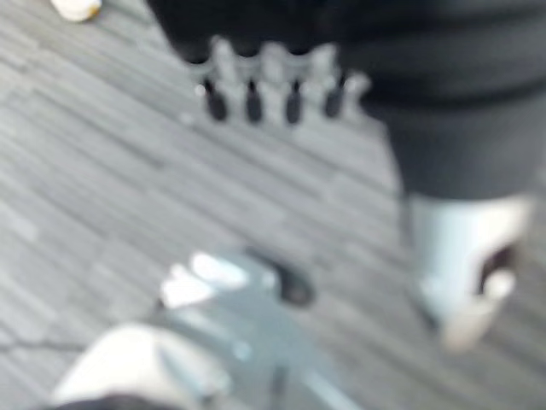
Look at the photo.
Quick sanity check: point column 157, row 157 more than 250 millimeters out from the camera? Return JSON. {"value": true}
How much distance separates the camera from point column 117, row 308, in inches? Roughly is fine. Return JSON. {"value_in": 21}
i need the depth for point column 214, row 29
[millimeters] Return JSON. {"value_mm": 81}
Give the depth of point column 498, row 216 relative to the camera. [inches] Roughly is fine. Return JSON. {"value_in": 5}
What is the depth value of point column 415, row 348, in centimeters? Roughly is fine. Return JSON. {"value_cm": 50}
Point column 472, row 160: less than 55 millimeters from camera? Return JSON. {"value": false}
